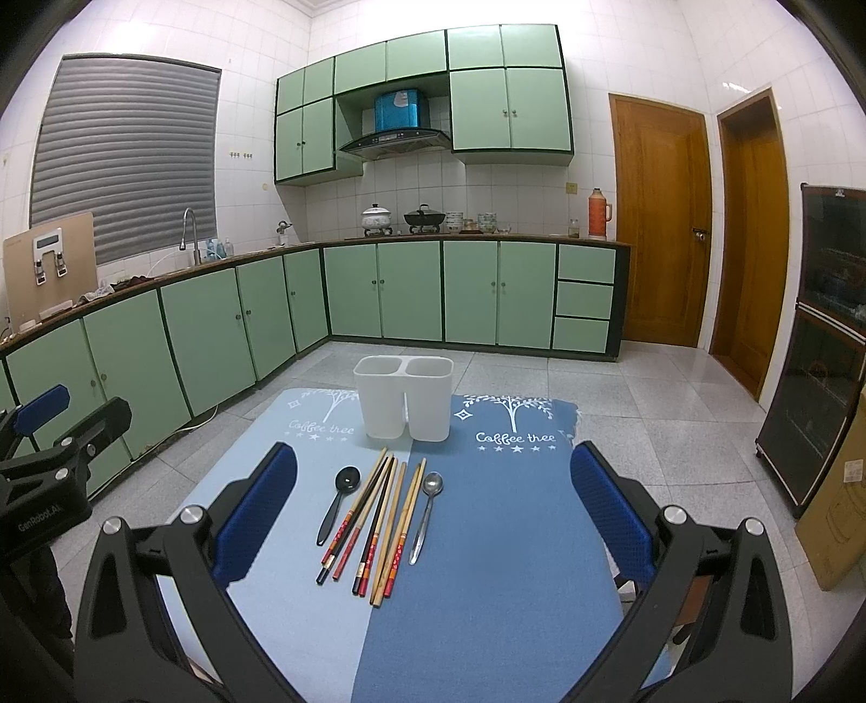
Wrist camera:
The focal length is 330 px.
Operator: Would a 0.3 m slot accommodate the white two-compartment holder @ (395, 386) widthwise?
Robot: Yep.
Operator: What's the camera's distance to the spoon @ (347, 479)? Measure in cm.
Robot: 43.5
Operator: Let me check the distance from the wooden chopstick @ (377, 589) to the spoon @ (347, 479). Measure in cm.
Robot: 18.4
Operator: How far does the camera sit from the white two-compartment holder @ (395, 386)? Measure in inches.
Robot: 19.8
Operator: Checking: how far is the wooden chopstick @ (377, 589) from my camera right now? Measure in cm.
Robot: 27.6
